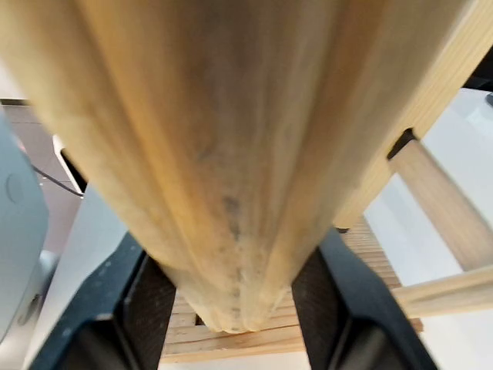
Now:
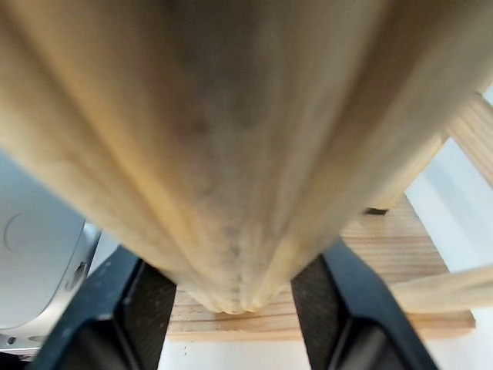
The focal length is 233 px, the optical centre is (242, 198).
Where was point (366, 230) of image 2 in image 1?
hidden
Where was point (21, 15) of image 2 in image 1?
out of view
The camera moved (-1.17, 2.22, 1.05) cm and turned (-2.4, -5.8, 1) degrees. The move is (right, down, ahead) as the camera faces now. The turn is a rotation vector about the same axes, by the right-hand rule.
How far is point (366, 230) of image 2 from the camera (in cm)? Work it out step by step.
Match in image 1: hidden, so can't triangulate
Depth ≈ 20.6 cm
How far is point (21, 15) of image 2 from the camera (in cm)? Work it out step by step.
Match in image 1: out of view, so can't triangulate
Depth ≈ 3.0 cm
